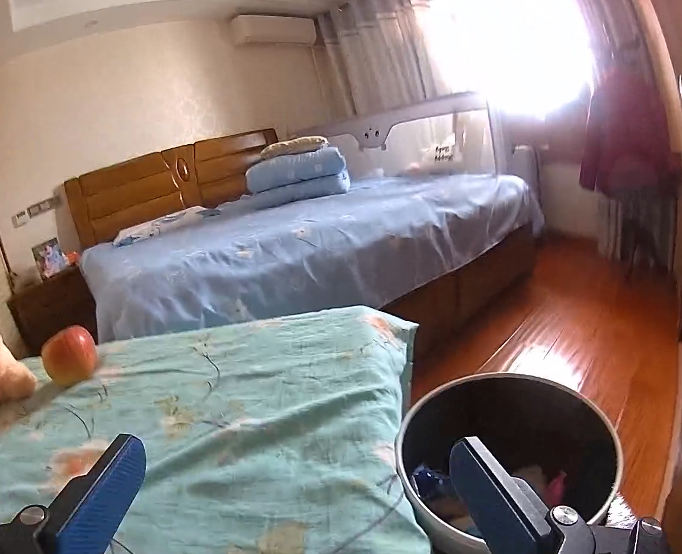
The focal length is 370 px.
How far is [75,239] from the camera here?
188.0 centimetres

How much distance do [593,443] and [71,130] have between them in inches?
109.65

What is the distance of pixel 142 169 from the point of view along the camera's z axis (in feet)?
6.893

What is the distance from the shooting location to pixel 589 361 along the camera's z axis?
0.912 m

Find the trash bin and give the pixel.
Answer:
[506,458]

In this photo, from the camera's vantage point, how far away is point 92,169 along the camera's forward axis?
193.6 cm

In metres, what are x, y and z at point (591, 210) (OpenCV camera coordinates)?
(1.660, -0.496, 1.984)

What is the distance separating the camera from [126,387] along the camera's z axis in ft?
1.173

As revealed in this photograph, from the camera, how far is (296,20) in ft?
9.173

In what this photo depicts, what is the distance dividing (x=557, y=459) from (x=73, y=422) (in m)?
0.516

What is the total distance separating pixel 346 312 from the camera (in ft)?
1.410

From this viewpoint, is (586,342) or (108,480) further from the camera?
(586,342)

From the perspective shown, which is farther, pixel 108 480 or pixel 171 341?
pixel 171 341

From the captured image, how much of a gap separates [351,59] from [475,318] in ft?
8.187

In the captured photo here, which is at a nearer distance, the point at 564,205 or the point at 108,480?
the point at 108,480

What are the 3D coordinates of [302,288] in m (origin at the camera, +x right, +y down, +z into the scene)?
(-0.074, 0.022, 0.697)

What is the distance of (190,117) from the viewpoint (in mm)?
2357

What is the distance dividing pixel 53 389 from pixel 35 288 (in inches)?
68.37
